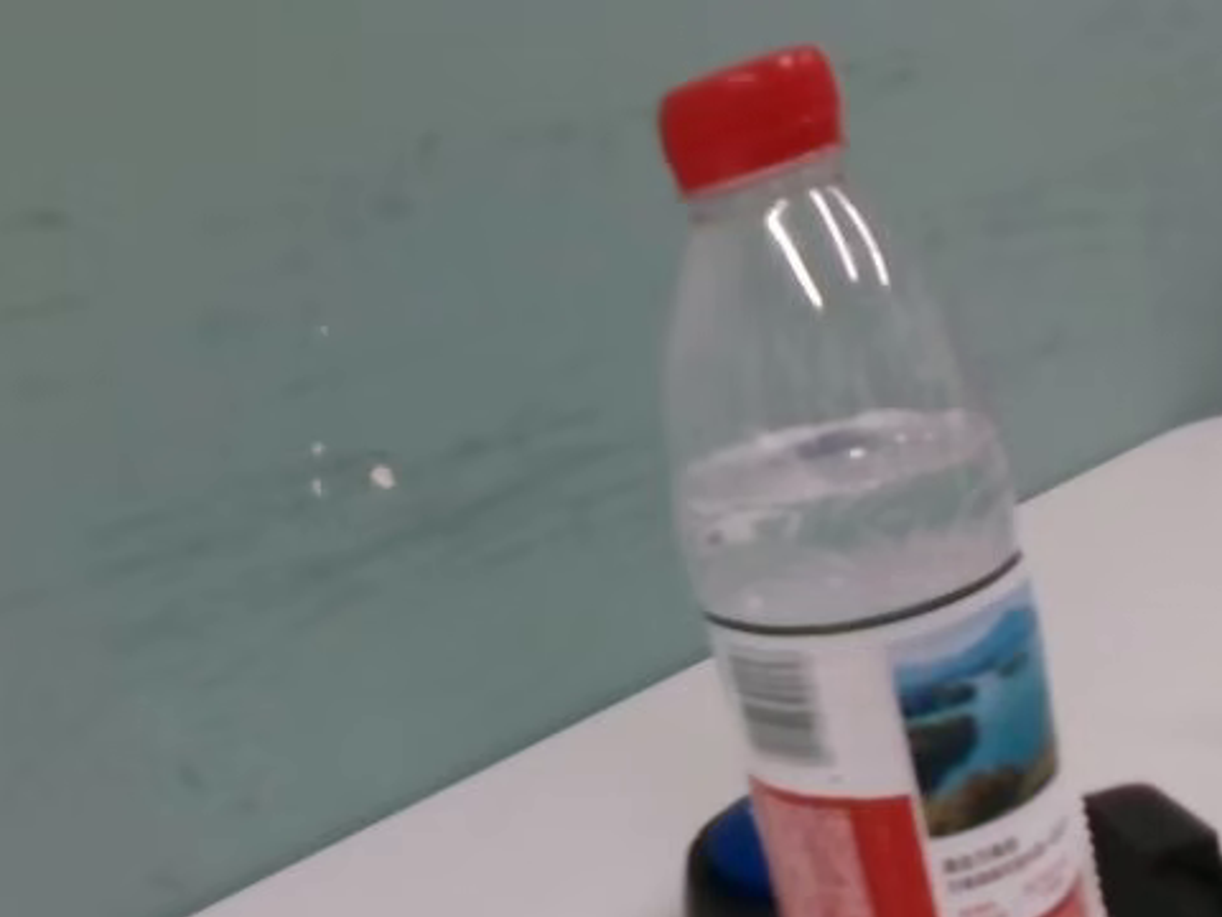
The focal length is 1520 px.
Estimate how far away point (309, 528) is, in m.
0.554
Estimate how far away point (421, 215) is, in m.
0.558
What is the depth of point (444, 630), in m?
0.588
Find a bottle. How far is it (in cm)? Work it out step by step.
Position in the image: (836, 457)
Edge pixels: (695, 590), (1012, 511)
Apparent size = √((1012 - 695)² + (590 - 511)²) = 327 px
Physical size ≈ 6.0 cm
Depth = focal length × physical size / apparent size = 1520 × 6.0 / 327 = 27.9 cm
